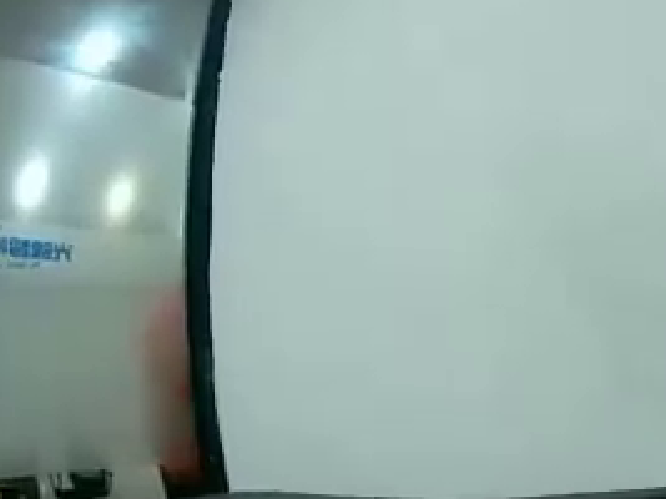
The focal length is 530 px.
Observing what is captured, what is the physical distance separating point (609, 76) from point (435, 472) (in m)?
0.610

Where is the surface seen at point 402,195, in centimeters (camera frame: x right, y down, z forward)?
(10.7, -8.5, 83.1)

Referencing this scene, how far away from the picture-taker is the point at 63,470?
922 mm

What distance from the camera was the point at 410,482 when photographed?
73.3 centimetres

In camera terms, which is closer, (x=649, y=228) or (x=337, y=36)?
(x=649, y=228)

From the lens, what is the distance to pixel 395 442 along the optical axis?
2.513 feet

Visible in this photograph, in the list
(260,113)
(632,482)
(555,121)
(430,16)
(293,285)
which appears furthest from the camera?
(260,113)

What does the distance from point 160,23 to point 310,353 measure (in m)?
1.064

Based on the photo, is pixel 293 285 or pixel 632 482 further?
pixel 293 285

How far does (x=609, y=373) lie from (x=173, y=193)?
3.567 feet

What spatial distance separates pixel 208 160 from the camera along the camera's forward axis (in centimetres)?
134.9

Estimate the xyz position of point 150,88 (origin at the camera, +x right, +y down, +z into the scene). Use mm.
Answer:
(-503, -437, 1315)

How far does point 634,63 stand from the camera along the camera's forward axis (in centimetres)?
57.9

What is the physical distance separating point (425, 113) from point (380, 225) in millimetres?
196

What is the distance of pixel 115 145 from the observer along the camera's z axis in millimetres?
1211

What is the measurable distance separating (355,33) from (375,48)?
8.7 cm

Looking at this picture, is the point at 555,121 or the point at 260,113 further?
the point at 260,113

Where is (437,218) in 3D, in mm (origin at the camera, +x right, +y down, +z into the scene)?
(153, -47, 773)

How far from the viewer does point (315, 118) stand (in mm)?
1044

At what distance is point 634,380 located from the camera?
0.516 m

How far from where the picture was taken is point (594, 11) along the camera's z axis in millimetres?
633

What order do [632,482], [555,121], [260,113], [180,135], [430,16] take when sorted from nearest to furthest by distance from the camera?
[632,482] → [555,121] → [430,16] → [260,113] → [180,135]

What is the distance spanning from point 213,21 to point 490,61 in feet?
3.450
